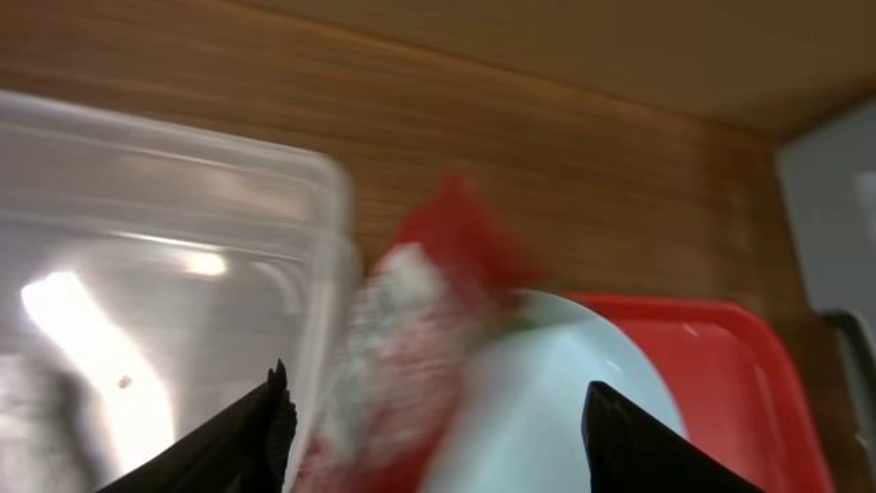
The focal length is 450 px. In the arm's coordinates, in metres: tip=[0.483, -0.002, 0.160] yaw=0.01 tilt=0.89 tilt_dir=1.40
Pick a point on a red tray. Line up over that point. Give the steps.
Red tray: at (716, 351)
Going straight down, the gripper lands at: (372, 428)
Offset right in the image: about 0.240 m
Offset up in the image: about 0.054 m
Image right, in the arm's axes = (cos(yaw), sin(yaw)) = (cos(0.01), sin(0.01)) = (1.000, 0.010)
Image up, in the arm's axes = (-sin(yaw), cos(yaw)) = (-0.010, 1.000)
Move = offset right * image right + offset up * image up = 0.240 * (1.000, 0.010) + 0.054 * (-0.010, 1.000) = (0.239, 0.056) m
New position = tip + move = (0.483, -0.002) + (0.239, 0.056) = (0.722, 0.054) m
Length of the move = sqrt(0.239^2 + 0.056^2) = 0.245 m
Already lined up (within 0.02 m)? 0.245 >= 0.02, so no
